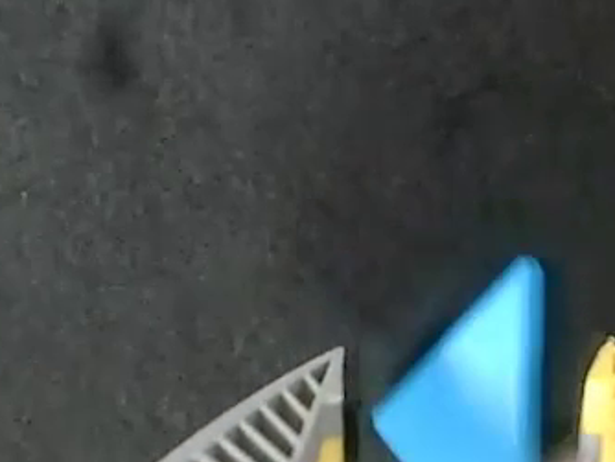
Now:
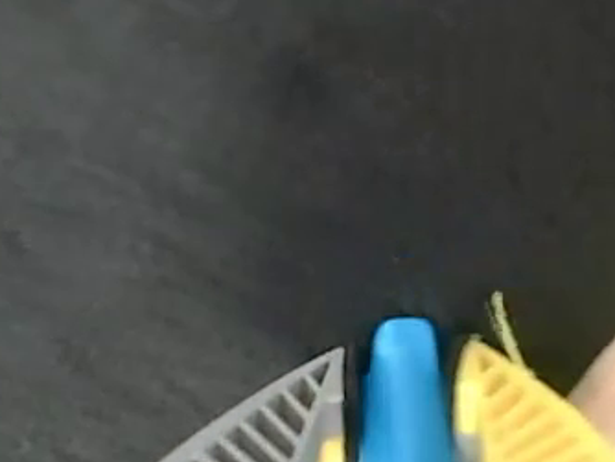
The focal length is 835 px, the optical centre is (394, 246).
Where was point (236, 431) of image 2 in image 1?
on the gripper
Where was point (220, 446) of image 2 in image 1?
on the gripper
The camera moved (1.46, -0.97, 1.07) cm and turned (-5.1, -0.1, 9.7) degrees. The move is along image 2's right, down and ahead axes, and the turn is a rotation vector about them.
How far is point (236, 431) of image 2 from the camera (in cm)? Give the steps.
In image 1: it moves with the camera, so can't triangulate
Depth by eye ~ 10.5 cm
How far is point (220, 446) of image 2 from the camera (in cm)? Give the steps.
In image 1: it moves with the camera, so can't triangulate
Depth by eye ~ 10.2 cm
